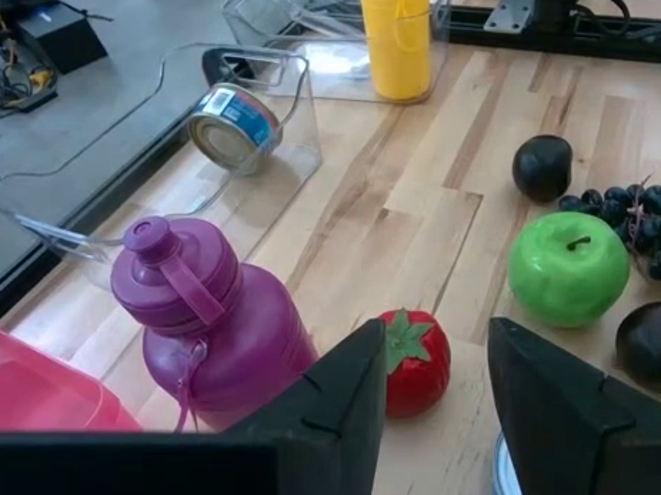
### Were both items moved onto the same ray from the camera without changing their distances, which would be the occluder, the green apple or the purple bottle seen at column 230, row 351?
The purple bottle

### Suppose the green apple gets bumped leftward in the photo. Does that move it toward the centre?
Yes

### To hold on to the green apple for as long as possible while panning, which way should the camera go, left or right?
Right

### If the photo is rotated 180 degrees, on which side of the purple bottle seen at column 230, row 351 does the red fruit seen at column 417, row 341 appear, right or left?
Left

### Scanning the gripper left-to-right across the camera view, does it line up with the purple bottle seen at column 230, row 351 before or after crossing where it is now?
Before

### Which of the purple bottle seen at column 230, row 351 or the green apple survives longer if the picture is cropped upward from its bottom?
The green apple

